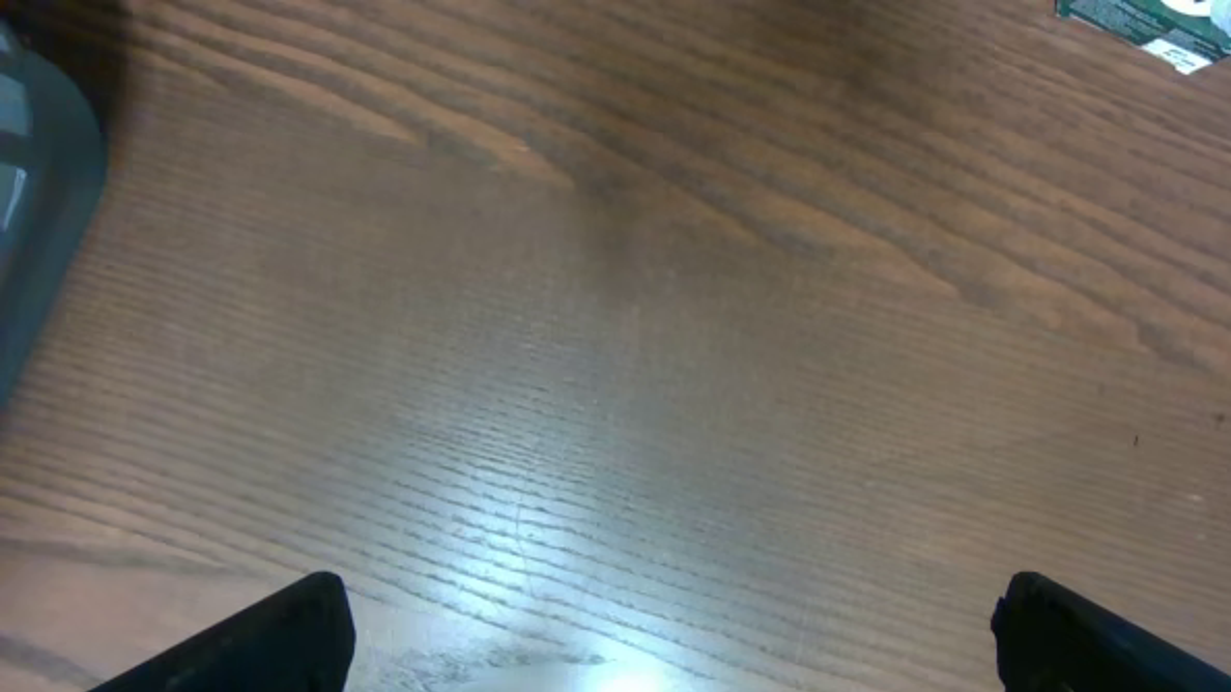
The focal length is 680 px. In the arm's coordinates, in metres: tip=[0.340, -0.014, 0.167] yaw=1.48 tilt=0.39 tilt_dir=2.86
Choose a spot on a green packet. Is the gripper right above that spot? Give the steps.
Green packet: at (1190, 32)
Spot straight below the gripper: (628, 428)
Error right in the image ≈ 0.206 m
Error up in the image ≈ 0.152 m
Image right, in the arm's axes = (cos(yaw), sin(yaw)) = (cos(1.48), sin(1.48)) = (0.091, 0.996)
Image up, in the arm's axes = (-sin(yaw), cos(yaw)) = (-0.996, 0.091)
Move = error right × image right + error up × image up = 0.206 × (0.091, 0.996) + 0.152 × (-0.996, 0.091) = (-0.133, 0.219) m
New position = tip + move = (0.340, -0.014) + (-0.133, 0.219) = (0.207, 0.205) m
Length of the move = √((-0.133)² + 0.219²) = 0.256 m
Lined up (within 0.02 m)? 0.256 ≥ 0.02, so no
